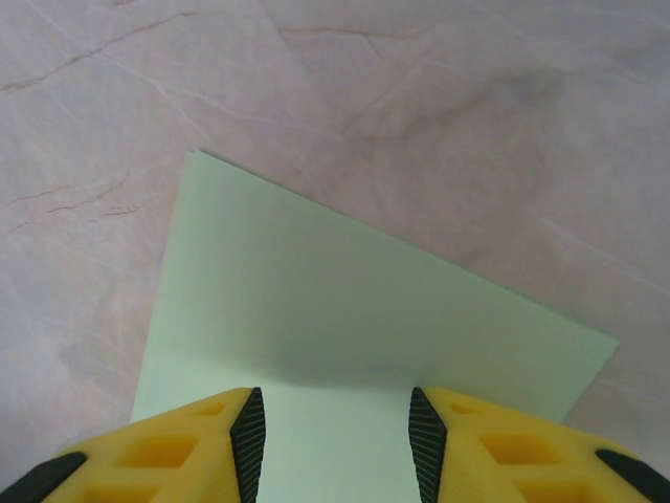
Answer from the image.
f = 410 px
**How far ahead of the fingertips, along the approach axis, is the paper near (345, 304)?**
0.4 inches

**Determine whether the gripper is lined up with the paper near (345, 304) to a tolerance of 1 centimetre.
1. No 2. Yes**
1.

